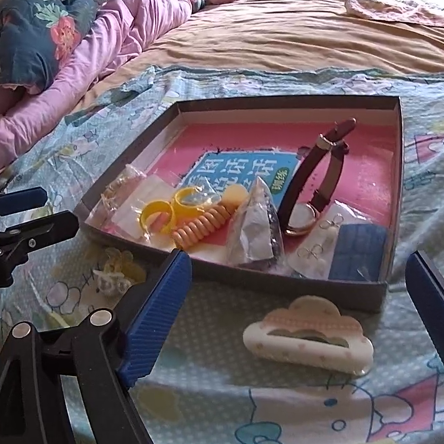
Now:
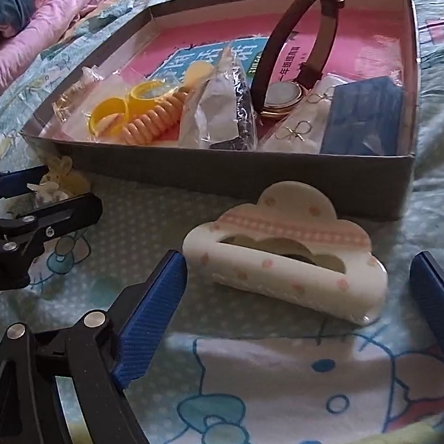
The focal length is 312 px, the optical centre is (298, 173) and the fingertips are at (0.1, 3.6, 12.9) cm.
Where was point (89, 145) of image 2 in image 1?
[150, 248]
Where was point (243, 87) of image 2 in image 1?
[273, 215]
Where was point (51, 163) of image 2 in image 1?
[111, 253]
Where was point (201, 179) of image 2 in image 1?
[244, 283]
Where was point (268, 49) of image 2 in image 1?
[292, 187]
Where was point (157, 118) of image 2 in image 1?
[202, 226]
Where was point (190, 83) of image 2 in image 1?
[227, 200]
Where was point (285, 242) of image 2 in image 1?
[309, 331]
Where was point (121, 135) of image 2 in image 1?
[172, 237]
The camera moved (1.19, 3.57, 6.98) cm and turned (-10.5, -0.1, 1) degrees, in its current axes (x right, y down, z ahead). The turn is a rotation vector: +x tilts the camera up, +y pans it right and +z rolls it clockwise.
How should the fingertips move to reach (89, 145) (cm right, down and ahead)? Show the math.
In image 1: (150, 248)
Lens distortion: too large to triangulate
Estimated depth ~ 14.8 cm
Right of the camera ~ -11.8 cm
Down from the camera ~ -1.6 cm
Offset = (right, down, depth) - fingertips = (-11.8, -1.6, 14.8) - (0.1, 3.6, 12.9) = (-11.9, -5.2, 1.9) cm
Would closing now pinch that exact spot? no
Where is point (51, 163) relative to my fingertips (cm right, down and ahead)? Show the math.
In image 1: (111, 253)
Lens distortion: too large to triangulate
Estimated depth ~ 16.5 cm
Right of the camera ~ -17.0 cm
Down from the camera ~ -0.7 cm
Offset = (right, down, depth) - fingertips = (-17.0, -0.7, 16.5) - (0.1, 3.6, 12.9) = (-17.1, -4.3, 3.6) cm
Would closing now pinch that exact spot? no
